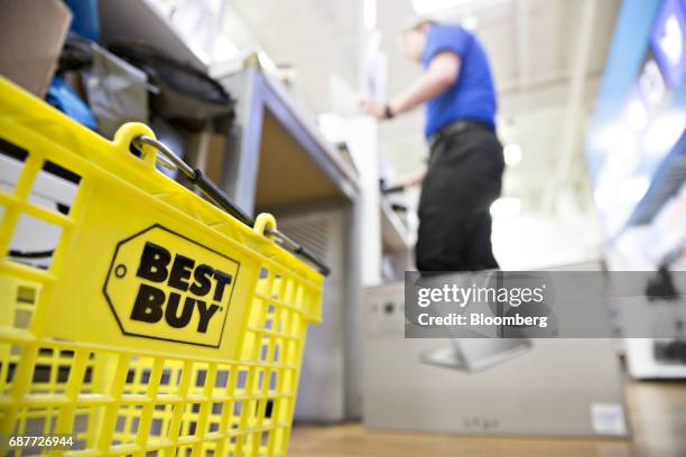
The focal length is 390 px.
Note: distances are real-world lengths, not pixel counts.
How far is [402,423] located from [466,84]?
111cm

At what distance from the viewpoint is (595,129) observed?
12.0 ft

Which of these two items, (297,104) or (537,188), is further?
(537,188)

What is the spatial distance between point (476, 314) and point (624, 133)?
2.86 metres

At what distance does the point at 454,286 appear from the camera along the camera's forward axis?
0.97 meters

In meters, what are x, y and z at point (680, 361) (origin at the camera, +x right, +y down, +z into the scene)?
(2.50, 0.98, 2.92)

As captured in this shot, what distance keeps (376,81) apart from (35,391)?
2.02 metres

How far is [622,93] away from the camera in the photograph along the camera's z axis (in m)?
2.93

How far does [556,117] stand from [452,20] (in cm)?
221

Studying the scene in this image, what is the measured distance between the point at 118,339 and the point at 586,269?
1176mm

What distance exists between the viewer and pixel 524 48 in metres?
3.73

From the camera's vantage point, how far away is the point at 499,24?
3494 mm

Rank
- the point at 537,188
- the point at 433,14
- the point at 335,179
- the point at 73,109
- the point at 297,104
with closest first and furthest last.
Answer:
the point at 73,109 → the point at 297,104 → the point at 335,179 → the point at 433,14 → the point at 537,188

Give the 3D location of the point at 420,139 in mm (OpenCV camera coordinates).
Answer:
(1021, -1168, 5172)

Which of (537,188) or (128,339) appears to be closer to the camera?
(128,339)

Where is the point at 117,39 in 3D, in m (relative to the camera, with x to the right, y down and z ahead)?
(-0.48, -0.40, 0.84)

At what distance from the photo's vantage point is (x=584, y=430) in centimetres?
105

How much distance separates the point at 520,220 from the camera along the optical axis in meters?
7.06

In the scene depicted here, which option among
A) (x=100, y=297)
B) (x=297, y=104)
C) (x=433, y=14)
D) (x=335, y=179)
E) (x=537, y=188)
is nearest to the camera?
(x=100, y=297)

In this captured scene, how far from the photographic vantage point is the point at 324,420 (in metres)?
1.46

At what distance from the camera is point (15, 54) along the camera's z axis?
556 mm

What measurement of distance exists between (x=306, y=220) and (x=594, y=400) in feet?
3.97

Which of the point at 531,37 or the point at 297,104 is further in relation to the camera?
the point at 531,37
